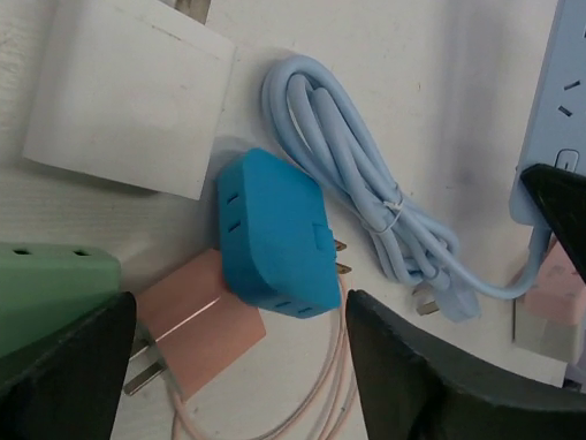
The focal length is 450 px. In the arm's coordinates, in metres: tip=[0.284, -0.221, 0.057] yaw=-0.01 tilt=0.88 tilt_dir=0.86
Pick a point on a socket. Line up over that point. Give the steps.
Socket: pixel (579, 106)
Where the gripper would land: (197, 274)
Error right in the image ≈ 0.210 m
Error up in the image ≈ 0.067 m
Image right, in the arm's axes = (cos(yaw), sin(yaw)) = (cos(-0.01), sin(-0.01)) = (1.000, -0.010)
Image up, in the arm's axes = (-sin(yaw), cos(yaw)) = (0.010, 1.000)
Move = error right · image right + error up · image up = 0.210 · (1.000, -0.010) + 0.067 · (0.010, 1.000) = (0.211, 0.065) m
Target = tip + move = (0.284, -0.221) + (0.211, 0.065) = (0.495, -0.156) m
Distance to move = √(0.211² + 0.065²) = 0.221 m
Already lined up (within 0.02 m)? 0.221 ≥ 0.02, so no
